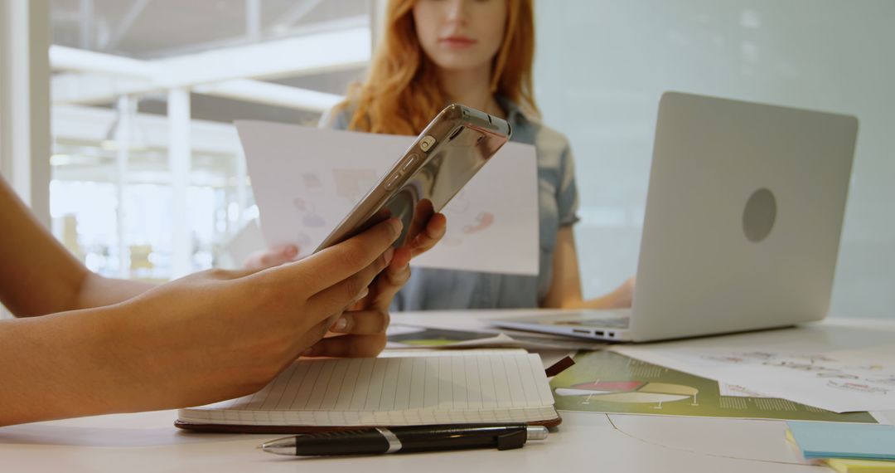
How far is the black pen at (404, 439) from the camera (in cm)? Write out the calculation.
Edges: (262, 444), (544, 439)
Actual size across the line of sight ~ 16.8 cm
Apparent size = sqrt((544 - 262)**2 + (444 - 439)**2) = 282 px
Focal length ~ 740 px
Distance = focal length * actual size / apparent size = 740 * 16.8 / 282 = 44.1 cm
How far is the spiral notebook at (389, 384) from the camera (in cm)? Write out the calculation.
Edges: (179, 410), (553, 398)
Actual size across the line of sight ~ 26.2 cm
Apparent size = sqrt((553 - 179)**2 + (410 - 398)**2) = 374 px
Distance = focal length * actual size / apparent size = 740 * 26.2 / 374 = 51.8 cm
